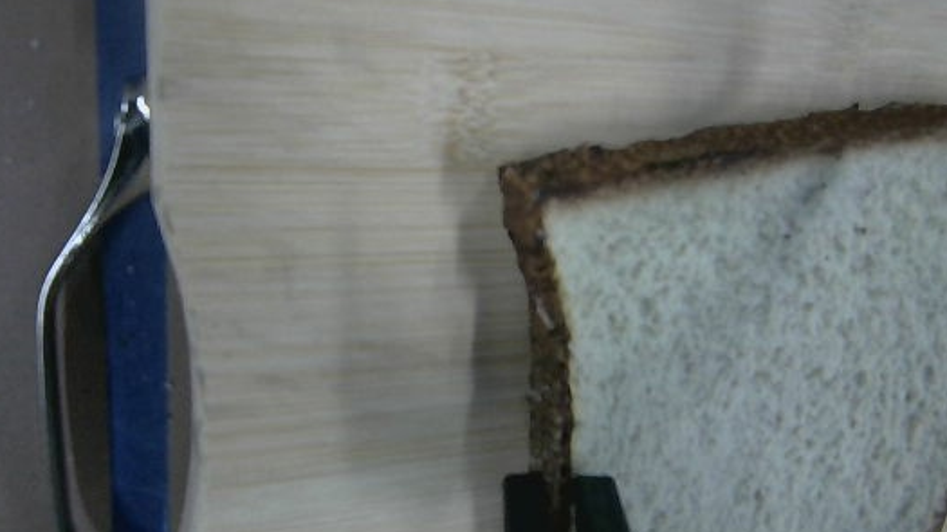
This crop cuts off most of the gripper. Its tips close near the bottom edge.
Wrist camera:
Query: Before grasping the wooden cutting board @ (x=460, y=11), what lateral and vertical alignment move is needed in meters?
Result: left 0.018 / up 0.094
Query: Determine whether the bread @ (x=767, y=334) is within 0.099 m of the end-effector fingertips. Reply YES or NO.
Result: YES
